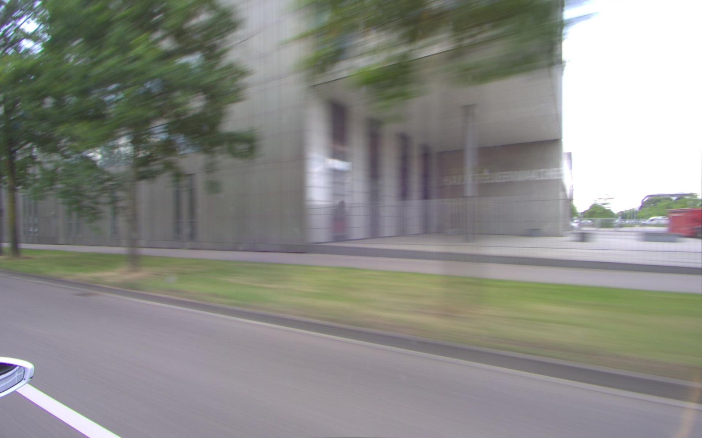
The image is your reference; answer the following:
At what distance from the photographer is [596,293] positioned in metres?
7.15

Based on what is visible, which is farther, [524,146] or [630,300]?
[524,146]

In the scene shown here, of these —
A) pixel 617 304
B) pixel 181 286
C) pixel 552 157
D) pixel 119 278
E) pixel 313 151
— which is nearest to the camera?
pixel 617 304

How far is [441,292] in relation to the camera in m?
7.62

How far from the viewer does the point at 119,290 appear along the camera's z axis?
8401 mm

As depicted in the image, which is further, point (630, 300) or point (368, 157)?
point (368, 157)

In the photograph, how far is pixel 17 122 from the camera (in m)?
15.2

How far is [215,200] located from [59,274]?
30.6ft

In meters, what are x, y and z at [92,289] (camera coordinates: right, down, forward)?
(-6.54, 1.55, 9.06)

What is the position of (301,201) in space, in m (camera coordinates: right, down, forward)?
(-2.24, -1.07, 16.17)

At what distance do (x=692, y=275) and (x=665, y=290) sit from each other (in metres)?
2.79

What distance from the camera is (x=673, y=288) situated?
771 cm

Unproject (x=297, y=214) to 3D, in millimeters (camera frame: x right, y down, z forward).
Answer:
(-2477, -502, 16326)

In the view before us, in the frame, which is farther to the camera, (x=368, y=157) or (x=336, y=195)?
(x=368, y=157)

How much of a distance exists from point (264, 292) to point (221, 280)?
7.36 ft

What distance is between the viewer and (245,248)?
59.4ft

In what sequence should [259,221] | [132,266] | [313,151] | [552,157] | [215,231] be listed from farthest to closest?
[552,157], [215,231], [259,221], [313,151], [132,266]

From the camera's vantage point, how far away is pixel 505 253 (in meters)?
12.7

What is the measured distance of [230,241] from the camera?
736 inches

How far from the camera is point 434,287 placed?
8.15 meters

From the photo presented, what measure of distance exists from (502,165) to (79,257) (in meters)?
27.9

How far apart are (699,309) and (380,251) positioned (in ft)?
30.6

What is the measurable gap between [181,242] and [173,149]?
9141 millimetres
